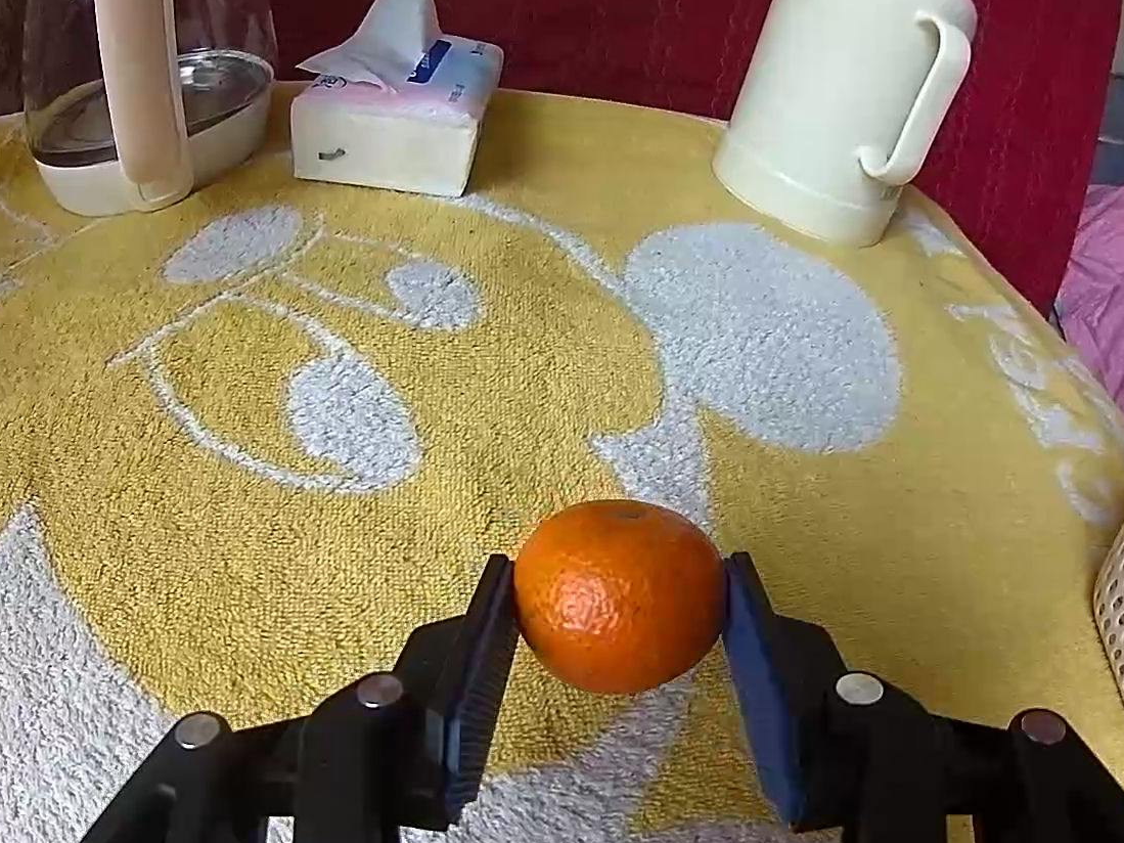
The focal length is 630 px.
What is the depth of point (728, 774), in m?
0.135
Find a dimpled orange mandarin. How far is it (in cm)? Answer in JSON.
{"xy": [620, 593], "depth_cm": 9.9}
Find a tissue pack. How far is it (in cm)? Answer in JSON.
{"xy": [393, 102], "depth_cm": 25.4}
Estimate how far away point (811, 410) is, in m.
0.239
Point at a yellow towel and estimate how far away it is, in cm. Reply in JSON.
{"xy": [217, 509], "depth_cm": 15.0}
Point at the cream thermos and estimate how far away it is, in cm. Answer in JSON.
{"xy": [861, 51], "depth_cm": 28.1}
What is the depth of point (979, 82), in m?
0.797
